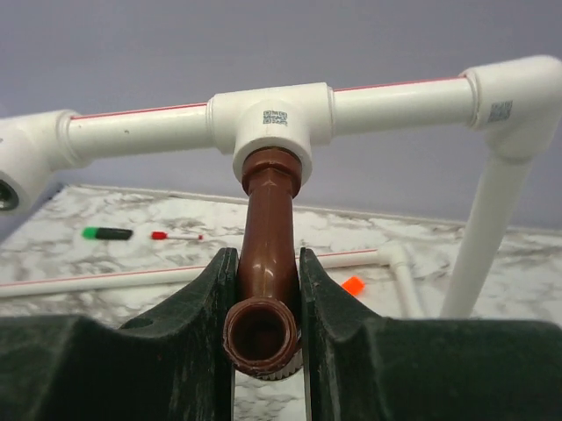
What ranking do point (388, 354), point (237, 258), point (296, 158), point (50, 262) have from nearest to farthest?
point (388, 354), point (237, 258), point (296, 158), point (50, 262)

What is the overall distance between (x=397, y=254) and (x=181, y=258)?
15.13 inches

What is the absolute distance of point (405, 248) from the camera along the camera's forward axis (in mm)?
591

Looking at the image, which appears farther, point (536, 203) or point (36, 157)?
point (536, 203)

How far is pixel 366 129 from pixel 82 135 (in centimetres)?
14.8

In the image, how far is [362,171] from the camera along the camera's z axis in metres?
0.62

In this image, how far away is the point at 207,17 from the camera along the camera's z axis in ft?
1.65

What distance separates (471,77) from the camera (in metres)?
0.18

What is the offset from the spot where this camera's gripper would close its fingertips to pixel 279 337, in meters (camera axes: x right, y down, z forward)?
(0.005, 0.018, -0.045)

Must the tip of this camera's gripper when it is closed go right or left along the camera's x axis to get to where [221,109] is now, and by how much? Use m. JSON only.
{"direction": "left", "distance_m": 0.026}

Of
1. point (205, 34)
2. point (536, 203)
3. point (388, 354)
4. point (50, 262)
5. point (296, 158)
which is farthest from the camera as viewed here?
point (50, 262)

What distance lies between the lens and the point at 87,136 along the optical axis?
0.584ft

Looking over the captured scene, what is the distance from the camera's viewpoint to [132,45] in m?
0.57

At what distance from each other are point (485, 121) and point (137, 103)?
639mm

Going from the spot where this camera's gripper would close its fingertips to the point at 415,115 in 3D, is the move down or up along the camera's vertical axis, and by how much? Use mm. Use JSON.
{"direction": "up", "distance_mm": 69}

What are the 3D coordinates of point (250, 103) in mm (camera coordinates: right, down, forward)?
(-17, -55, 173)

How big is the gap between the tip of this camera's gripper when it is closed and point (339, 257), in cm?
45.3

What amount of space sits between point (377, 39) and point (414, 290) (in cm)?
35.6

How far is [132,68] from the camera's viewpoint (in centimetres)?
60.7

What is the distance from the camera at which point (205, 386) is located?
74 millimetres

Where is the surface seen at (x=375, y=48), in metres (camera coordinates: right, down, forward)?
(0.127, -0.227, 0.472)

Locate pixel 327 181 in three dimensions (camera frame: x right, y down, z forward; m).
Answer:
(0.082, -0.061, 0.655)

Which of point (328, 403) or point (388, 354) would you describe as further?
point (328, 403)

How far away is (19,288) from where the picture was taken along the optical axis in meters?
0.62

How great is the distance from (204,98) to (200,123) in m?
0.47

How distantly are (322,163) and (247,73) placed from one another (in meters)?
0.20
